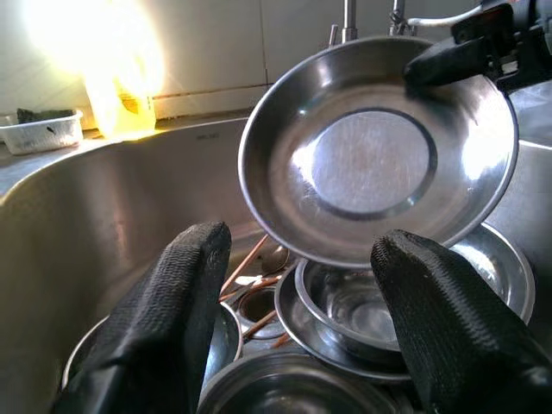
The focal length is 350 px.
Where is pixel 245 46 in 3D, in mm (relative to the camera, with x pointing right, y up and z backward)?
(-51, 249, -536)

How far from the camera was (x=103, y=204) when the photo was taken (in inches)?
16.48

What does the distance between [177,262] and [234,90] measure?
1.720 feet

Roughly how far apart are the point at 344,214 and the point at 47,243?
272mm

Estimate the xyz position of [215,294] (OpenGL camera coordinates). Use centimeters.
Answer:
(-1.5, -2.1, -8.4)

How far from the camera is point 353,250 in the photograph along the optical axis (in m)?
0.26

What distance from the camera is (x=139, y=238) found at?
459 millimetres

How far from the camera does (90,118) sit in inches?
18.86

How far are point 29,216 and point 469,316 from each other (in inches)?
13.95

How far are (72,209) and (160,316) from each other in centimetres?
37.6

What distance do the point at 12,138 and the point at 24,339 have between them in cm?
25.5

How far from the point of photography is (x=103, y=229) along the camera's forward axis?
1.356 feet

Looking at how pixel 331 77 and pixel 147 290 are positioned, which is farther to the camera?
pixel 331 77

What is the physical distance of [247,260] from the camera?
51.2 centimetres

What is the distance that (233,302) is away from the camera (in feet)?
1.46

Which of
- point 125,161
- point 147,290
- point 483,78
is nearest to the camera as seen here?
point 147,290

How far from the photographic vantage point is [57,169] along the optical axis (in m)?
0.37

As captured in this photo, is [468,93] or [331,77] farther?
[331,77]

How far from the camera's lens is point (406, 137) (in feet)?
0.90

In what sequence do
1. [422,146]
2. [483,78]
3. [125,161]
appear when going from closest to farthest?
[483,78], [422,146], [125,161]

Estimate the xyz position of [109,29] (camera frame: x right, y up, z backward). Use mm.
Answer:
(-225, 237, -461)

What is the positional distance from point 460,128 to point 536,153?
0.332 feet

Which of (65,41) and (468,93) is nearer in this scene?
(468,93)
